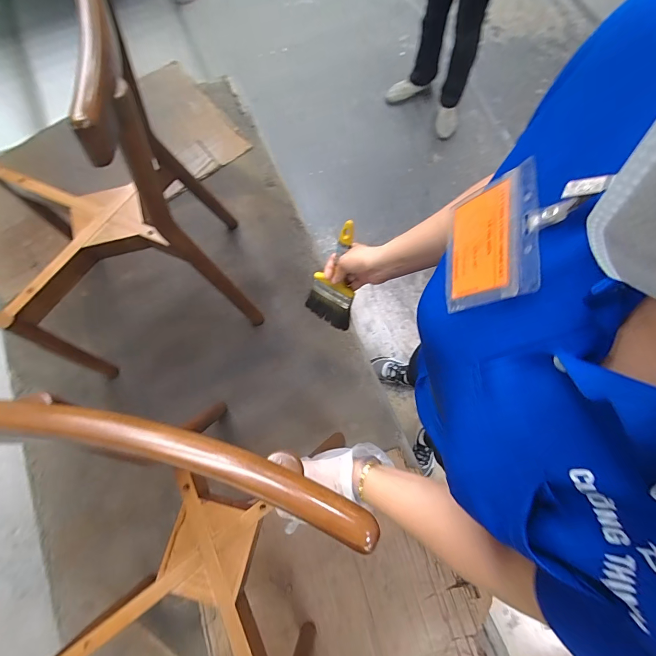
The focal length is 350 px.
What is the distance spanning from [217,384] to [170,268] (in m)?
0.418

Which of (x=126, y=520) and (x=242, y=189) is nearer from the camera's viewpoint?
(x=126, y=520)

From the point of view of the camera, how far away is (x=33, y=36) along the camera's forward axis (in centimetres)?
173.4

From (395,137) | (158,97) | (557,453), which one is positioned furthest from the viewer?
(395,137)

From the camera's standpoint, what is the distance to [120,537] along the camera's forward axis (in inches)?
38.56

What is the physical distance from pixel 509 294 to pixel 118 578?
1.203m

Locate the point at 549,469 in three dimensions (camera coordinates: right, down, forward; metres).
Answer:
(0.140, 0.090, 0.220)

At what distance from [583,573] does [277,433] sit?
2.868ft

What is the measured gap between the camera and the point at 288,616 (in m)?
0.868

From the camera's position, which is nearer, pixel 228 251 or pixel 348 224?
pixel 348 224

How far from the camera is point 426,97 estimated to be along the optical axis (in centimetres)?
175.5

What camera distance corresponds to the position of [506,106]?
1726 mm

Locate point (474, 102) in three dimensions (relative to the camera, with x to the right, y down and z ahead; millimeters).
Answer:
(718, -1107, 1704)

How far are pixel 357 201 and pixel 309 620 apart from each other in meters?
1.598

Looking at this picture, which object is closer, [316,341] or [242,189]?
[316,341]

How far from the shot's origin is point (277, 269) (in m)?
1.154

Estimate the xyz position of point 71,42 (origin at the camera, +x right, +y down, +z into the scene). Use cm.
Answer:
(-133.2, -148.1, 179.8)

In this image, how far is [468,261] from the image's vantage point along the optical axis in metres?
0.286

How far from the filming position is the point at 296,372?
1049mm

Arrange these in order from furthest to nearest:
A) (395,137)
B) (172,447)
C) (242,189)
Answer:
(395,137) → (242,189) → (172,447)

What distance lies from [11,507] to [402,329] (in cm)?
172.8

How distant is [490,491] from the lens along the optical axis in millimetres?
254

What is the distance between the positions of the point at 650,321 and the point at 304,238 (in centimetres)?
107.7
